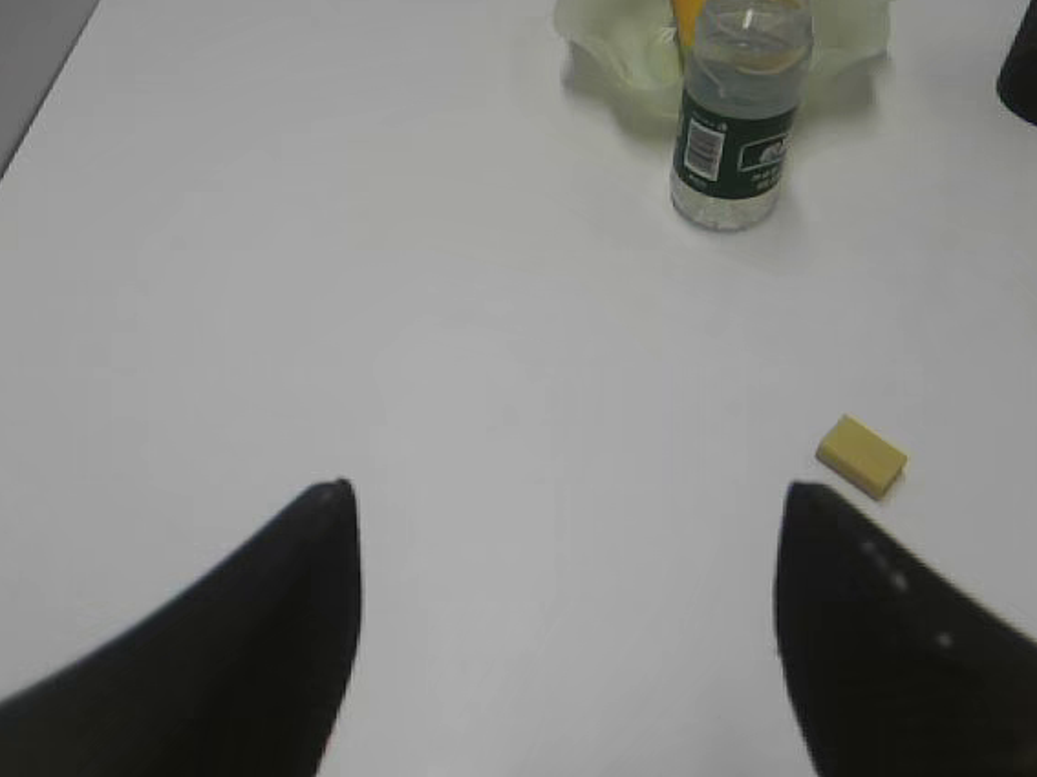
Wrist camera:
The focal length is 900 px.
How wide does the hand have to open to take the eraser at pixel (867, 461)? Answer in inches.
0.9 inches
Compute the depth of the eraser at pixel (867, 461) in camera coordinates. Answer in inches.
14.9 inches
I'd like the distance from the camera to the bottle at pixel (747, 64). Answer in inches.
16.3 inches
